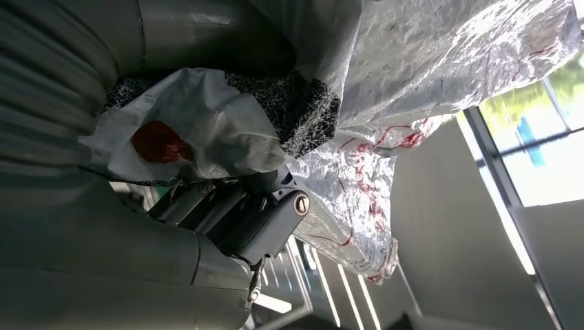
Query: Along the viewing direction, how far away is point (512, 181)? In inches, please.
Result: 96.7 inches.
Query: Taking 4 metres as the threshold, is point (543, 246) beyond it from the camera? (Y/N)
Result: N.
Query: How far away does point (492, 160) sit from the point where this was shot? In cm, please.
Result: 255.5 centimetres.
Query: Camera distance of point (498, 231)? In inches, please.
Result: 93.5 inches.
